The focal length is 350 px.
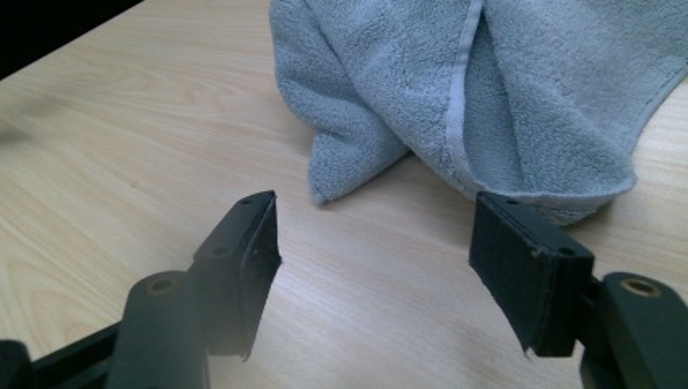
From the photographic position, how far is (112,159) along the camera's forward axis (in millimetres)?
268

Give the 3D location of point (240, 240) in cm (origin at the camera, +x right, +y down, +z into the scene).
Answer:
(-2.2, 1.0, 7.4)

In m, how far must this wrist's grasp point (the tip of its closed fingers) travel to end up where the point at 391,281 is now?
0.053

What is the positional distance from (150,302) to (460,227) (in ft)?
0.441

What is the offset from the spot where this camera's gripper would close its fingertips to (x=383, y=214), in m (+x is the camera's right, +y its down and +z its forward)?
(0.011, 0.004, 0.065)

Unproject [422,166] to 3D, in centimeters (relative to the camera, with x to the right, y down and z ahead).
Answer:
(4.3, -1.5, 19.2)

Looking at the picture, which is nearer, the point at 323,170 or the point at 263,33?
the point at 323,170

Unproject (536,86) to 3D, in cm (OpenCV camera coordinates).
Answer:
(8.3, -4.6, 15.1)

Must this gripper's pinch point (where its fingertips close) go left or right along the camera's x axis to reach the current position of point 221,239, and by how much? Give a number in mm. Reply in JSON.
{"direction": "left", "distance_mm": 35}

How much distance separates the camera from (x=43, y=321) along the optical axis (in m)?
0.180

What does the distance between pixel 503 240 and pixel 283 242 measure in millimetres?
119

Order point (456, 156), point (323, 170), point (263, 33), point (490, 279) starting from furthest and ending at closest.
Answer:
point (263, 33) > point (323, 170) > point (456, 156) > point (490, 279)

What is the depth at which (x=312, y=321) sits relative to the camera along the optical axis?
14.9 centimetres

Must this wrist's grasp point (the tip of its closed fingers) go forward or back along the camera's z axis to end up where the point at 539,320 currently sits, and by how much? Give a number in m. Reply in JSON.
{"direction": "back", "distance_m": 0.042}

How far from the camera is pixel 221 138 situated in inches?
9.99

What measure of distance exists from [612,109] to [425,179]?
0.330 ft

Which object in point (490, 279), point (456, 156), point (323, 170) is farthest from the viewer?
point (323, 170)

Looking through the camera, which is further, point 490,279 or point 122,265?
point 122,265

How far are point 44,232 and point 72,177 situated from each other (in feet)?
0.176

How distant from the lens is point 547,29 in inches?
6.15

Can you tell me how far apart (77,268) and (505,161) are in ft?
0.780

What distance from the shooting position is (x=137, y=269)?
0.190 meters

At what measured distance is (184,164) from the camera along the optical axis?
244mm

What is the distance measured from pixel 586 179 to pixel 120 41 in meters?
0.520

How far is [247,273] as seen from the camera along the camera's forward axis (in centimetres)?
7.3

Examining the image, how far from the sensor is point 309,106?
196 millimetres
